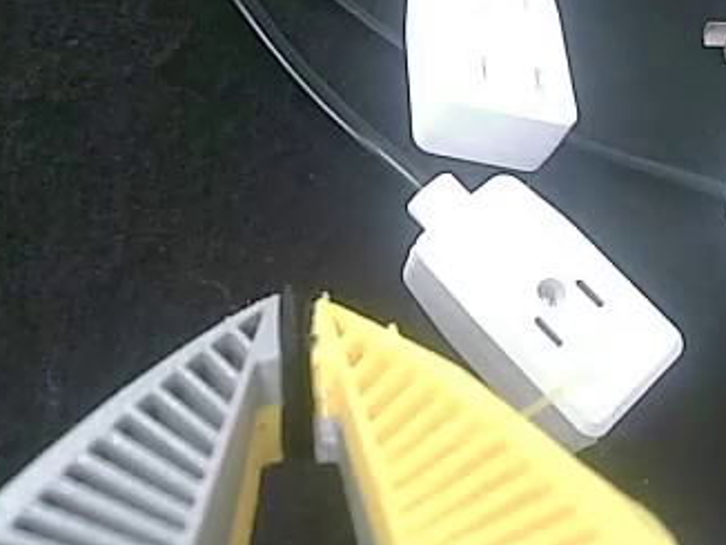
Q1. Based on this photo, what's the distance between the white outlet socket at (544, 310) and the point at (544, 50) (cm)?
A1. 5 cm

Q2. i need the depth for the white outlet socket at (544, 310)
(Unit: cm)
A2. 18 cm

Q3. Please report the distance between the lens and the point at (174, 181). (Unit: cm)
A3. 19 cm

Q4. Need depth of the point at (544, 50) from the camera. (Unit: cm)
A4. 20 cm

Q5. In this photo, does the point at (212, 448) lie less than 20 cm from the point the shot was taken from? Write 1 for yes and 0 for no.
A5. 1

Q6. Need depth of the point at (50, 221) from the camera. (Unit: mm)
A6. 185 mm

